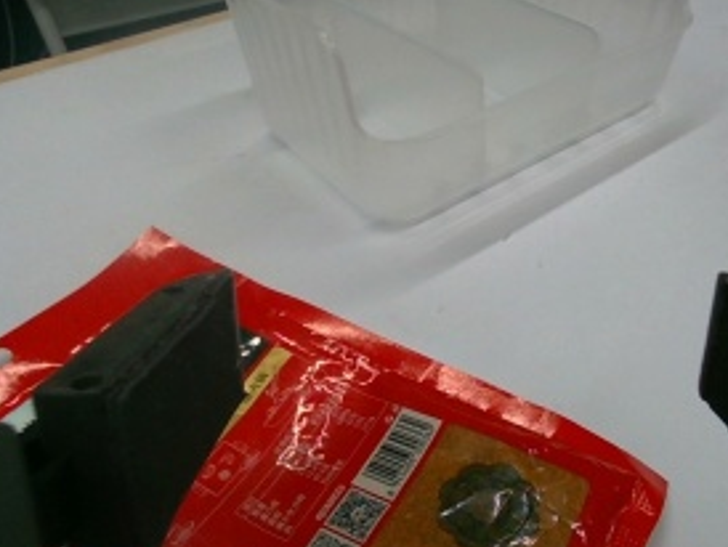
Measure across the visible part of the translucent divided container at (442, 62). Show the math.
True size ≈ 22.3 cm
Edge pixels: (256, 86), (657, 86)
Size in pixels = 657 - 256 = 401 px
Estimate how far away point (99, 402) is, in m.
0.061
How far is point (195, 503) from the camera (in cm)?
17.0
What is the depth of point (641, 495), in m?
0.168
